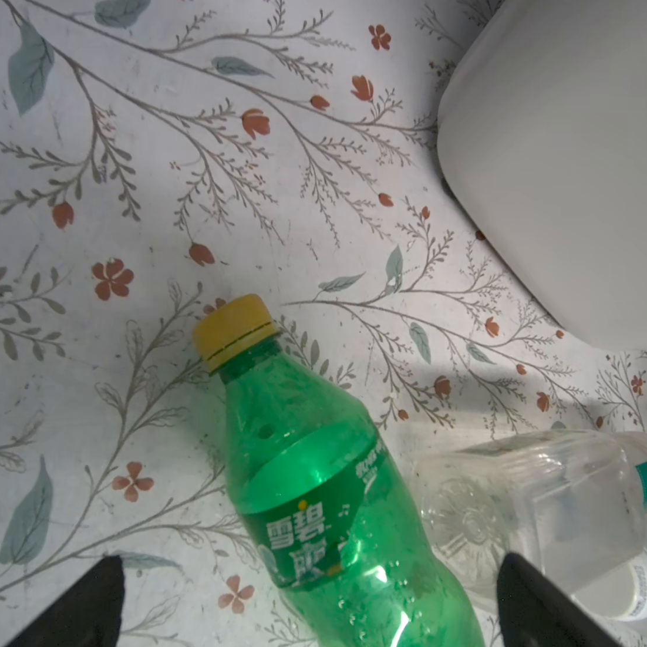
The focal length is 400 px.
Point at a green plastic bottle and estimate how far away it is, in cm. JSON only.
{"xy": [317, 492], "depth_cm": 12.5}
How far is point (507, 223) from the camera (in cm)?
21.8
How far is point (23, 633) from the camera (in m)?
0.070
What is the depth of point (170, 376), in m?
0.171
